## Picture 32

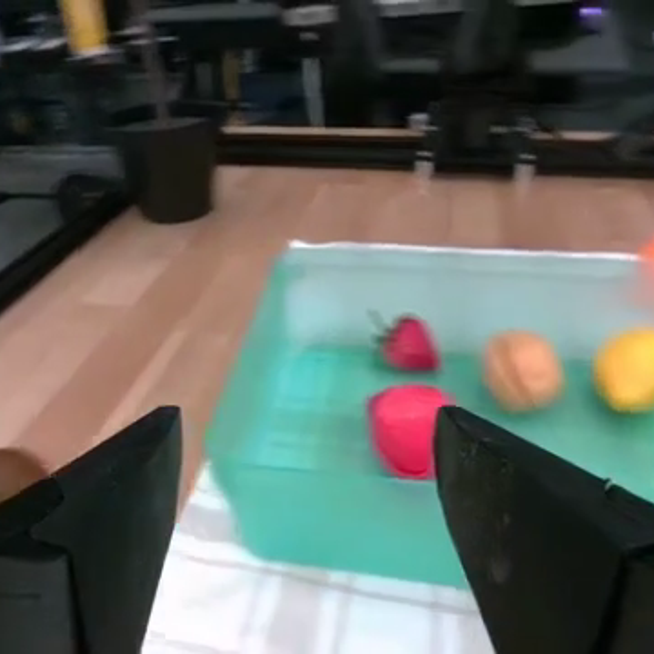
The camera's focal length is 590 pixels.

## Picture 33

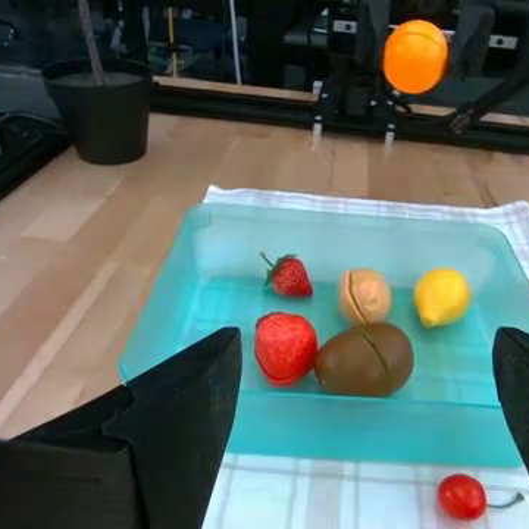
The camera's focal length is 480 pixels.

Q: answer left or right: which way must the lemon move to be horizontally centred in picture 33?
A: Left
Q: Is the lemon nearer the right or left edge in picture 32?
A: Right
